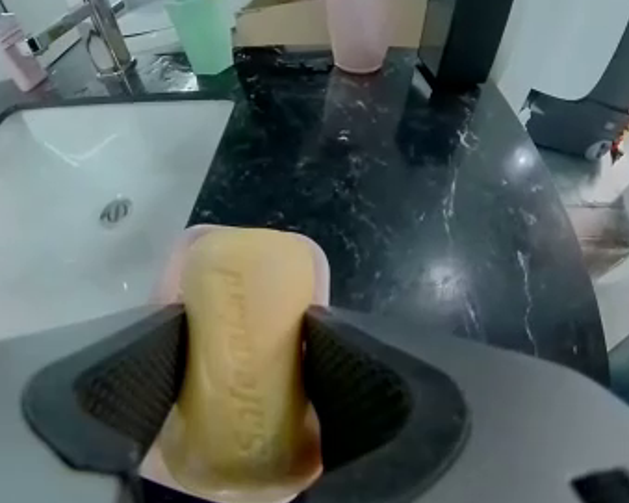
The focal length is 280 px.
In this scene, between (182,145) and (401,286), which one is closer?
(401,286)

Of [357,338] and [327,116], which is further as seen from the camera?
[327,116]

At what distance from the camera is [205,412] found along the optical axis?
98 mm

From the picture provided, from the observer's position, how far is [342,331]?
0.326 ft

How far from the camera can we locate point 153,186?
0.343 metres

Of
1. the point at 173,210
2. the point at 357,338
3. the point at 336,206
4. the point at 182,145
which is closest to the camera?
the point at 357,338

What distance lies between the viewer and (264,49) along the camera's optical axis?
0.948 feet

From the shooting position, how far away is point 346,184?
0.200 m

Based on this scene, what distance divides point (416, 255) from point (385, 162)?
0.077m

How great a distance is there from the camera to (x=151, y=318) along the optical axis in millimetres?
92

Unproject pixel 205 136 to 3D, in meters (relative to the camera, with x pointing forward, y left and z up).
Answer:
(0.286, 0.126, 0.131)

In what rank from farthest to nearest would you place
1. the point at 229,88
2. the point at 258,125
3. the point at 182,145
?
the point at 182,145, the point at 229,88, the point at 258,125

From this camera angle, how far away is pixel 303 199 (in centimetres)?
19.4

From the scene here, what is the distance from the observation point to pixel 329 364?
0.103m

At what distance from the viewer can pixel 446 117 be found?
0.234 meters

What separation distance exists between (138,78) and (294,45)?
0.714 ft

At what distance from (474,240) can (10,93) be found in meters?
0.702

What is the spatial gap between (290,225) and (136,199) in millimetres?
295

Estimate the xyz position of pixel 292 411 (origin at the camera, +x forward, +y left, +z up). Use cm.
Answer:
(10.8, 0.6, -6.2)

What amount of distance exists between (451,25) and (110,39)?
1.345 ft

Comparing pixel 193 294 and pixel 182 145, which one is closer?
pixel 193 294

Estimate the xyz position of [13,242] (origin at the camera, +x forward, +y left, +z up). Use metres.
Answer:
(0.257, 0.409, -0.019)

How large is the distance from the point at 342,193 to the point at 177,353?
0.144m
